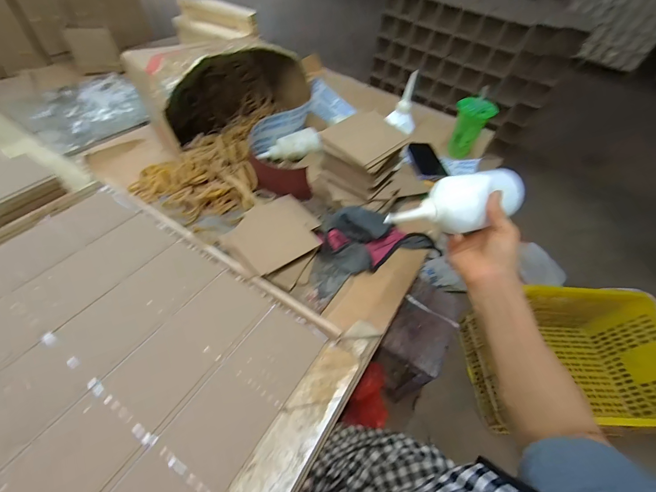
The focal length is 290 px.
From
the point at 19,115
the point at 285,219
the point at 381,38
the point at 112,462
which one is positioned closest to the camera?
the point at 112,462

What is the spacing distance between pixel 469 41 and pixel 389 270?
1571 millimetres

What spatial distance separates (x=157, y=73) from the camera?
52.5cm

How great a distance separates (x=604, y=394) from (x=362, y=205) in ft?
4.359

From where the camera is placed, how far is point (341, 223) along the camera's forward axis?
50.5 centimetres

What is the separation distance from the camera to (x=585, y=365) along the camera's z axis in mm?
1159

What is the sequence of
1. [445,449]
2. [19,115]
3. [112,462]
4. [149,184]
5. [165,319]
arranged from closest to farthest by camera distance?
[112,462]
[165,319]
[149,184]
[19,115]
[445,449]

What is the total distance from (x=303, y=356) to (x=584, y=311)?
4.294 ft

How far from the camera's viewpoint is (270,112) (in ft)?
2.390

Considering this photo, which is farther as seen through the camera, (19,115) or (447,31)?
(447,31)

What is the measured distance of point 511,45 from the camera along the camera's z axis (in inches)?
51.56

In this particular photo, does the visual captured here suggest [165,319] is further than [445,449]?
No

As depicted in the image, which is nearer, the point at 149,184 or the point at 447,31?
the point at 149,184

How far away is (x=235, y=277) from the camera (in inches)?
18.56

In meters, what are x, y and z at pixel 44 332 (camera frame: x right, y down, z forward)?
(-0.390, 0.119, 0.397)

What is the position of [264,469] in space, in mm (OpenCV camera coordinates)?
(-72, 255, 329)

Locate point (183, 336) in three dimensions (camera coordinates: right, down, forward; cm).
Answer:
(-20.8, 13.0, 41.3)

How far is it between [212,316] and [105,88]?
32.13 inches

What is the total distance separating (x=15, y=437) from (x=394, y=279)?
1.739 feet

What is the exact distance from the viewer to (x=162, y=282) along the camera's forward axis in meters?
0.460

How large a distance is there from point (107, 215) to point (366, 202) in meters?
0.481

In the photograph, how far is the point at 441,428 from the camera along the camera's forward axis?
0.960 meters

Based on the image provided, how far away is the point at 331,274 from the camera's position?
1.641 feet
